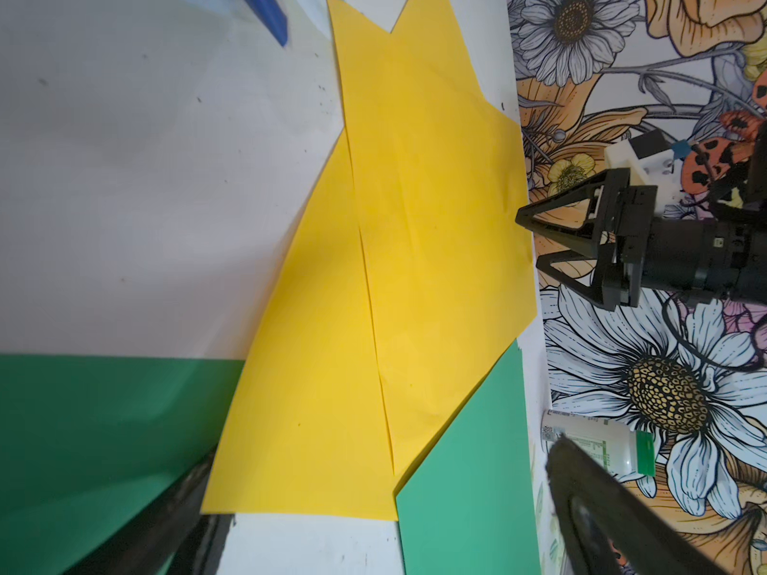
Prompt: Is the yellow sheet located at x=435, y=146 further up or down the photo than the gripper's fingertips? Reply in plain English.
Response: The yellow sheet located at x=435, y=146 is further up in the photo.

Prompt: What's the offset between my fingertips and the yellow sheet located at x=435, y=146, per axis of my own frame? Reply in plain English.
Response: To get to the yellow sheet located at x=435, y=146: 24 millimeters right, 65 millimeters up and 160 millimeters forward.

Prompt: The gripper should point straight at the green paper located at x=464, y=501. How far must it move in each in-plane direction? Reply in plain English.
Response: 44 millimeters right and 134 millimeters down, roughly.

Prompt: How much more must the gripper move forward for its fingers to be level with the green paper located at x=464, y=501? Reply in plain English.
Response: Still 67 millimeters.

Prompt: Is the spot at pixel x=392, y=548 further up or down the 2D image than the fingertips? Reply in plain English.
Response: The spot at pixel x=392, y=548 is further down in the 2D image.

